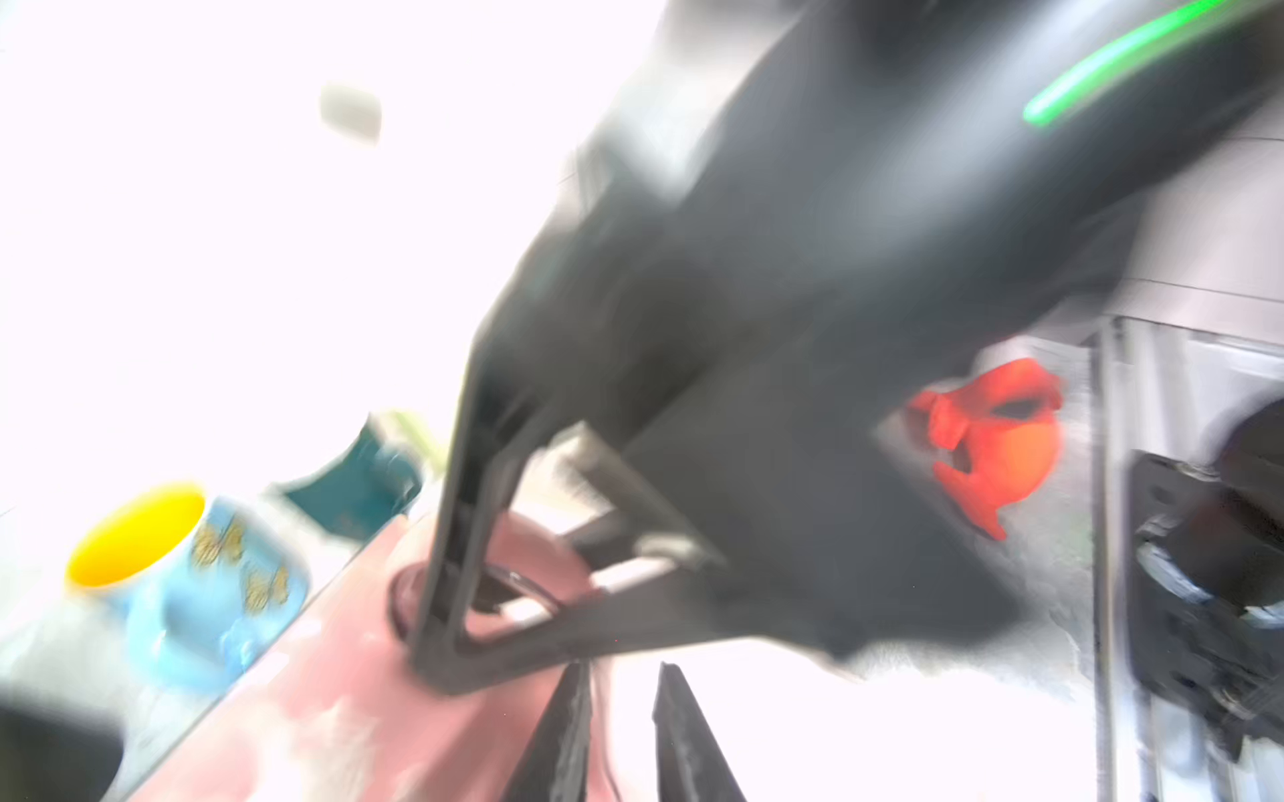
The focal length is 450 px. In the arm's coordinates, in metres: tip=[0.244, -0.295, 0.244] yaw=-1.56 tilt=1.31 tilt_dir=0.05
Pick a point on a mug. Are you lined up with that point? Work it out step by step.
Mug: at (189, 569)
Spot straight below the gripper: (616, 685)
Error right in the image ≈ -0.289 m
Error up in the image ≈ 0.121 m
Image right, in the arm's axes = (cos(yaw), sin(yaw)) = (cos(-1.56), sin(-1.56)) = (0.011, -1.000)
Image up, in the arm's axes = (-sin(yaw), cos(yaw)) = (1.000, 0.011)
Move = error right · image right + error up · image up = -0.289 · (0.011, -1.000) + 0.121 · (1.000, 0.011) = (0.118, 0.290) m
New position = tip + move = (0.244, -0.295) + (0.118, 0.290) = (0.362, -0.005) m
Length of the move = √(0.118² + 0.290²) = 0.313 m
Lined up (within 0.02 m)? 0.313 ≥ 0.02, so no
